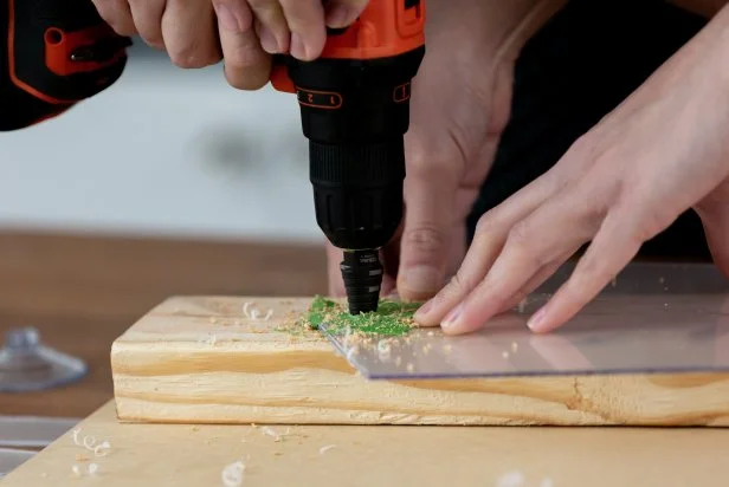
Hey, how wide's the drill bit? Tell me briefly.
The span of the drill bit from edge to edge is 1.5 centimetres.
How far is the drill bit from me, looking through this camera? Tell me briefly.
The distance between the lens and the drill bit is 76.9 centimetres.
